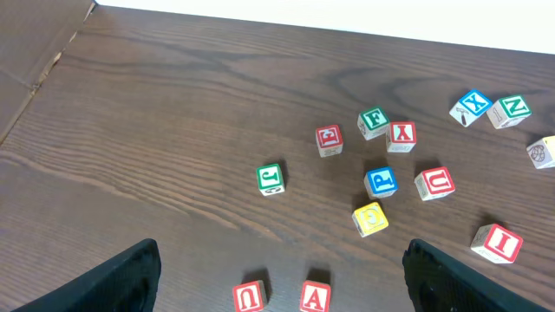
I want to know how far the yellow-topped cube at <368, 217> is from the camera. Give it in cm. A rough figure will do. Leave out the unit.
33
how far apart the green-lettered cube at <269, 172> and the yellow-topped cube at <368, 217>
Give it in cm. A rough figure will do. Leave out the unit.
13
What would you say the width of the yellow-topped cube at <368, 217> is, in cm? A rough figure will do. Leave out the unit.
4
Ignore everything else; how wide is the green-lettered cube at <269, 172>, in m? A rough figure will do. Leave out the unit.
0.03
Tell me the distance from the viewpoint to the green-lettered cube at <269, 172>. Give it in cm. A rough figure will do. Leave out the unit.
36
